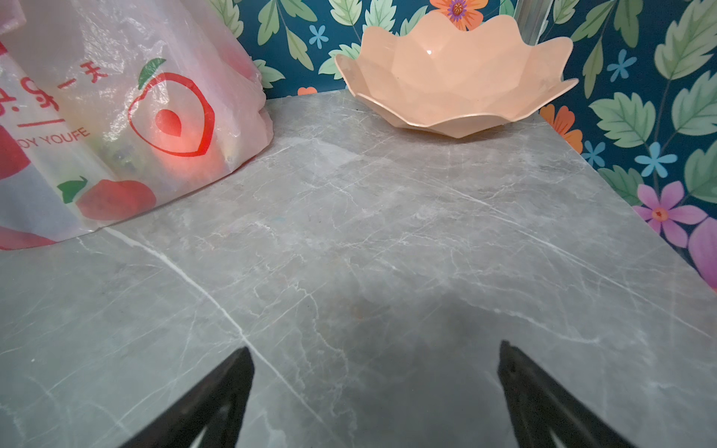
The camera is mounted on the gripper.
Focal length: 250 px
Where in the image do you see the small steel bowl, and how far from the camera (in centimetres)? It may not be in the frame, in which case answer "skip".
skip

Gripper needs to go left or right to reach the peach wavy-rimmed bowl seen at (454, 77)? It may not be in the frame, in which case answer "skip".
right

